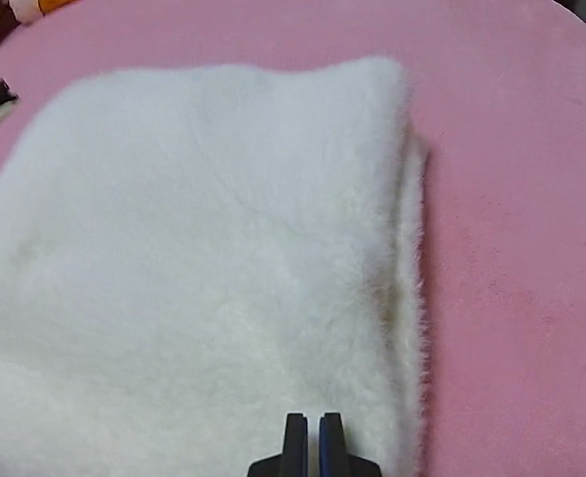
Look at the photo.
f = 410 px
Operator: How far does point (448, 66) lie from the point of view of this shot in centimetres?
Robot: 34.1 cm
Operator: How far does point (217, 151) lie from the point of view of this shot in centimetres?
Robot: 19.7 cm
Operator: How far does point (452, 26) lie from the point of view of this shot in centimetres?
Robot: 40.9 cm
